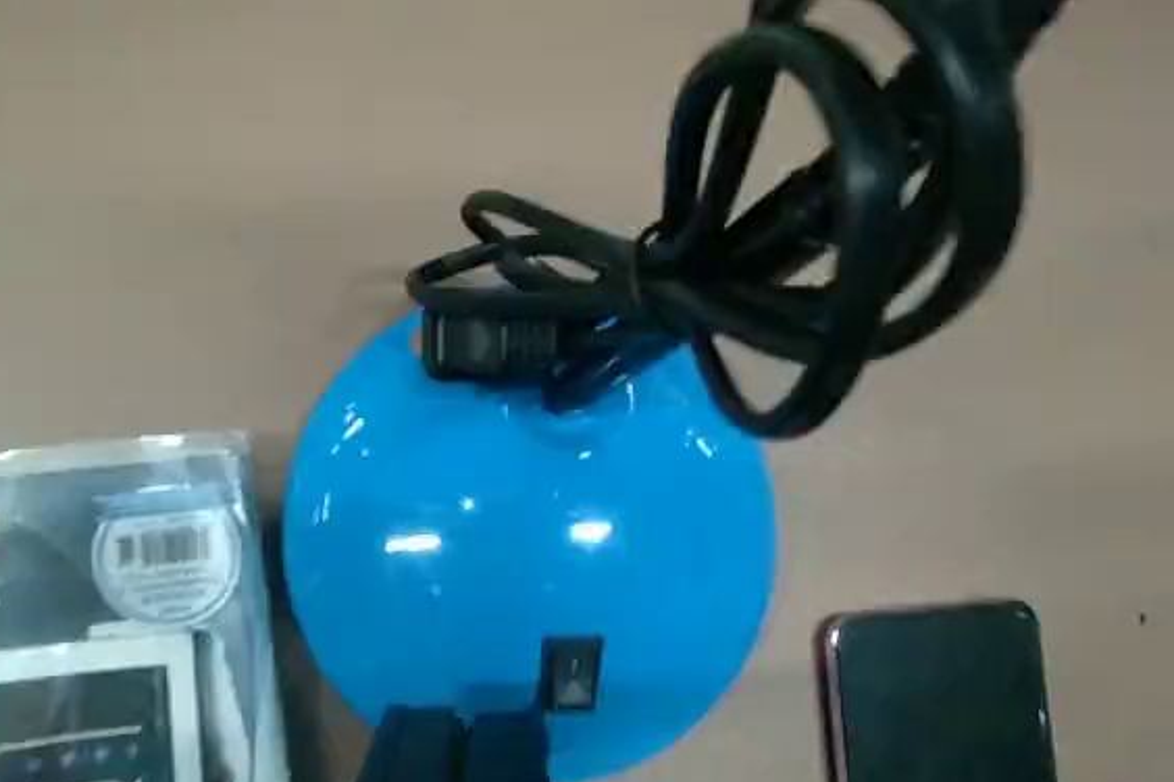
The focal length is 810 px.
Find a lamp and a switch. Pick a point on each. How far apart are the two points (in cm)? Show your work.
Lamp: pixel (529, 548), depth: about 21.9 cm
Switch: pixel (571, 672), depth: about 19.3 cm
Gap across the image: about 3.0 cm
Depth gap = 21.9 - 19.3 = 2.6 cm
Total distance = sqrt(gap across the image^2 + depth gap^2) = sqrt(3.0^2 + 2.6^2) = 4.0 cm
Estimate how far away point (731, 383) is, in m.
0.10
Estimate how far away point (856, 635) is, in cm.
24.2
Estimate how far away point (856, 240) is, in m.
0.07
